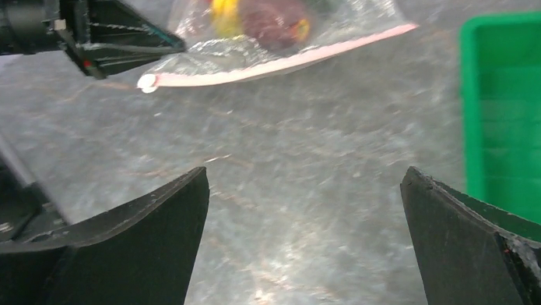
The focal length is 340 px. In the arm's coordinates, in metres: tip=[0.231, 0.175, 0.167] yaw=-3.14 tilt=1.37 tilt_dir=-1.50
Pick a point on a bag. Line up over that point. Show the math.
Bag: at (279, 7)
Going straight down, the gripper lands at: (365, 238)
Offset right in the image ~ -0.066 m
Offset up in the image ~ 0.236 m
Image right, in the arm's axes = (cos(yaw), sin(yaw)) = (cos(-3.14), sin(-3.14)) = (-1.000, -0.002)
Image up, in the arm's axes = (-sin(yaw), cos(yaw)) = (0.002, -1.000)
Move = offset right * image right + offset up * image up = -0.066 * (-1.000, -0.002) + 0.236 * (0.002, -1.000) = (0.066, -0.236) m
Target = tip + move = (0.231, 0.175) + (0.066, -0.236) = (0.297, -0.061) m
Distance to move = sqrt(0.066**2 + (-0.236)**2) = 0.245 m
Lined up before moving (within 0.02 m)? 0.245 >= 0.02, so no
